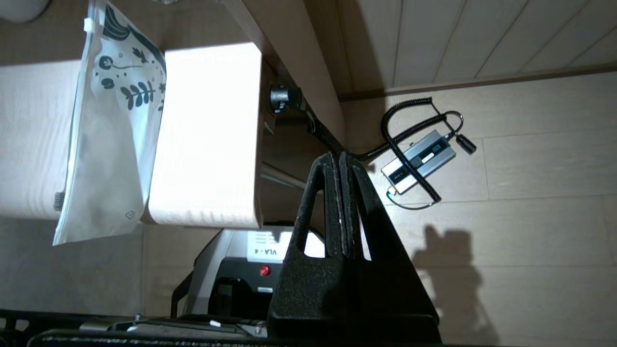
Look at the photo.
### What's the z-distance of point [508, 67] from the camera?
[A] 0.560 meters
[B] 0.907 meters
B

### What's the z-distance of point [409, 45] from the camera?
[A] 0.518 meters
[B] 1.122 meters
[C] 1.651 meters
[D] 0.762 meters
D

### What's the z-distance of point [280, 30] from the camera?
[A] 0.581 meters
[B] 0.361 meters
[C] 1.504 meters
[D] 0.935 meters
B

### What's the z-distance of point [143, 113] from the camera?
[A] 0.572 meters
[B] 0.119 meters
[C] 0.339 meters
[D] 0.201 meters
C

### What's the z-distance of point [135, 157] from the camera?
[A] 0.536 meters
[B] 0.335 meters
B

